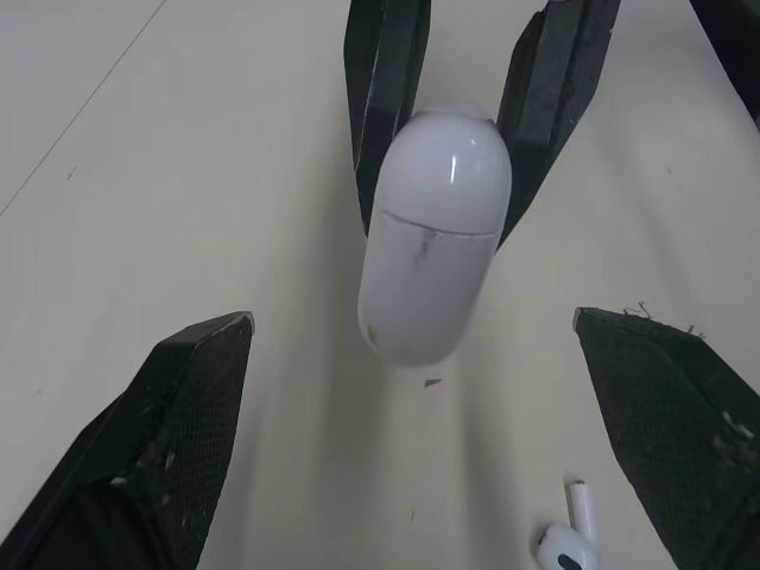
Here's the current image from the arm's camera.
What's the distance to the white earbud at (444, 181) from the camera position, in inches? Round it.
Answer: about 3 in
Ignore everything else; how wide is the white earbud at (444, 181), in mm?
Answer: about 22 mm
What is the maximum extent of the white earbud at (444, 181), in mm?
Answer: about 49 mm
